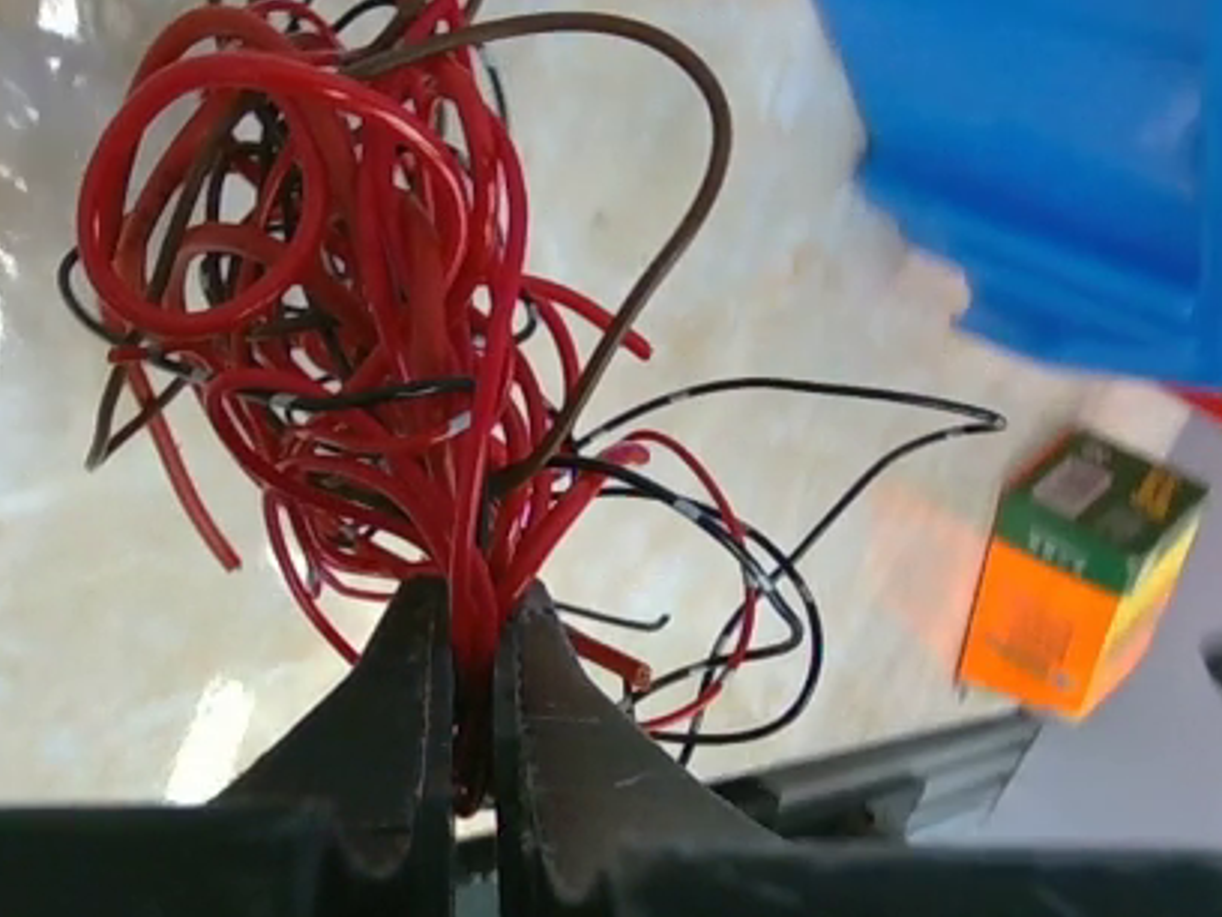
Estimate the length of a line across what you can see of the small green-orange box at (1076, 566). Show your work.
Actual size ≈ 14.0 cm
Edges: (1021, 700), (1125, 451)
Size in pixels = √((1125 − 1021)² + (700 − 451)²) = 270 px
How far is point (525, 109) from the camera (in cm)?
25.0
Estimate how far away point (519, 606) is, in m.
0.130
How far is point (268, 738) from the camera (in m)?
0.291
